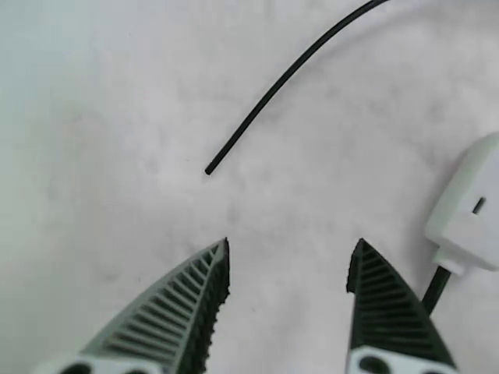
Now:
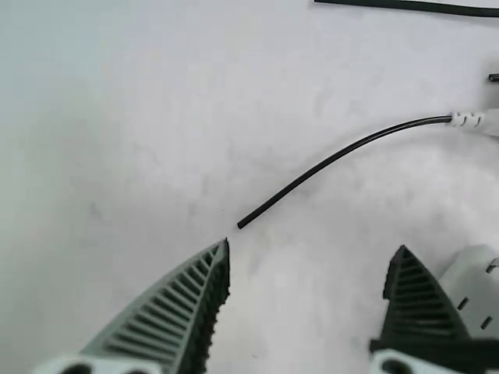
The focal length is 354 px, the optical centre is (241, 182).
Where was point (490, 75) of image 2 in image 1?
out of view
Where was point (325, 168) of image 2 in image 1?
[290, 83]
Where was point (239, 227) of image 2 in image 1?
[208, 173]
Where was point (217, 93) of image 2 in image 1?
[150, 26]
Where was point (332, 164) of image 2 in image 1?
[297, 76]
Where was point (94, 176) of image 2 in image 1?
[43, 155]
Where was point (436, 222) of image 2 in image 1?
[431, 114]
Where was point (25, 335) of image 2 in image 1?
[19, 332]
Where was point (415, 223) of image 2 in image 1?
[407, 120]
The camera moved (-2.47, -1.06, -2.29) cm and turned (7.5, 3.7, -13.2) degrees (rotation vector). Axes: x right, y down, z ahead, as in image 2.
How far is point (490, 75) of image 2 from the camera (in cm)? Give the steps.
Same point in image 1: out of view, so can't triangulate
Depth by eye ~ 17.9 cm
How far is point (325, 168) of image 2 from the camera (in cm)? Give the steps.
Same point in image 1: (290, 83)
Lens distortion: small
Without the rotation = (290, 83) rotated by (-7.5, -3.7, 13.2) degrees = (281, 142)
Shift in x = 281 - 325 = -44 px
Pixels from centre = 281 - 241 = 40 px
Depth = (focal length * move right - pixels from centre * move ahead) / shift = (354 * (-2.47) - 40 * (-2.29)) / (-44) = (-874.38 - (-91.6)) / (-44) = -782.78 / (-44) = 17.8 cm
